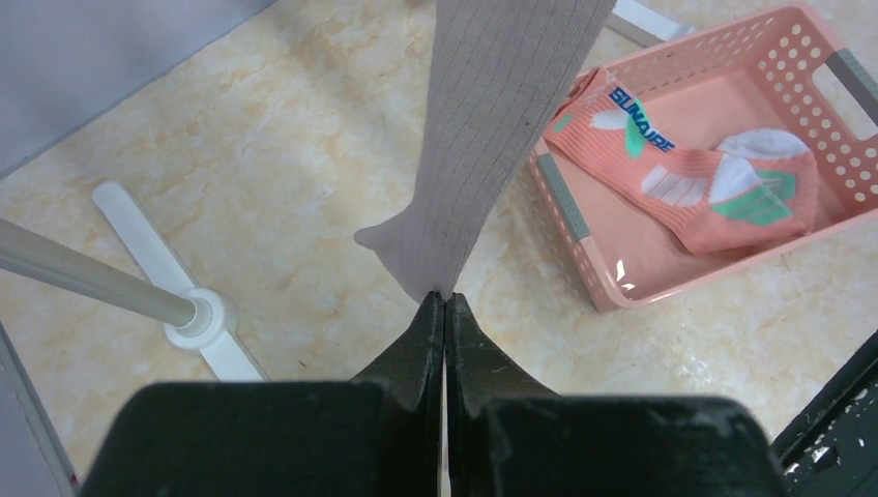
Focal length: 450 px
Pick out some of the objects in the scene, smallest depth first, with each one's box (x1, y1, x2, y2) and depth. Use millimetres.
white metal stand: [0, 182, 265, 381], 391 mm
pink sock: [545, 68, 817, 255], 407 mm
pink plastic basket: [529, 3, 878, 312], 477 mm

